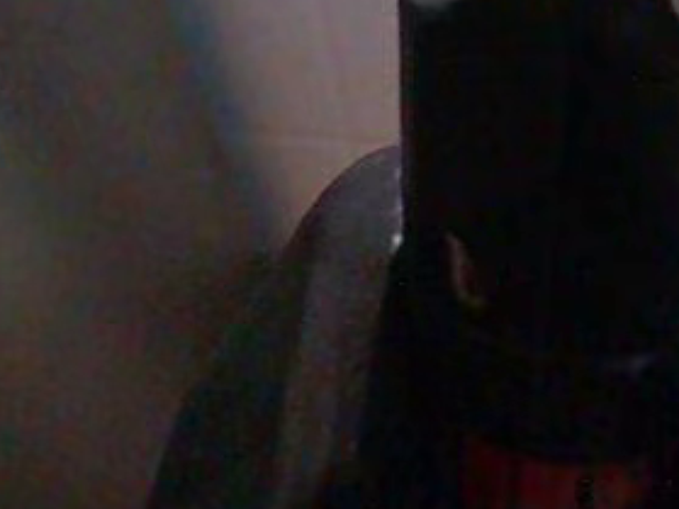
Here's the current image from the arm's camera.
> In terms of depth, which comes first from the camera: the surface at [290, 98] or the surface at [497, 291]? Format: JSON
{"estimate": "surface at [497, 291]"}
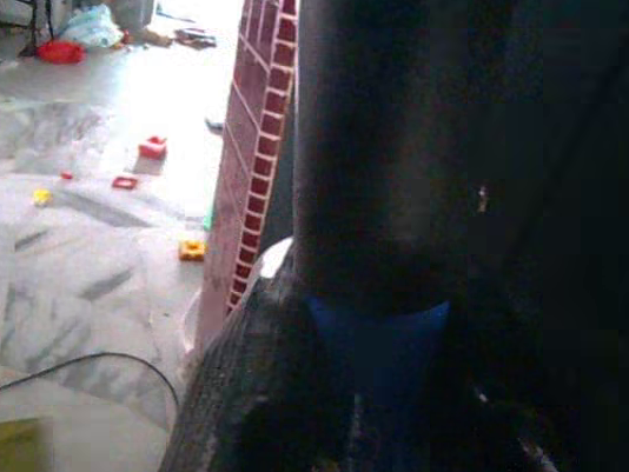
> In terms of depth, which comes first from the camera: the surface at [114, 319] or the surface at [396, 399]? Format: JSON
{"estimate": "surface at [396, 399]"}
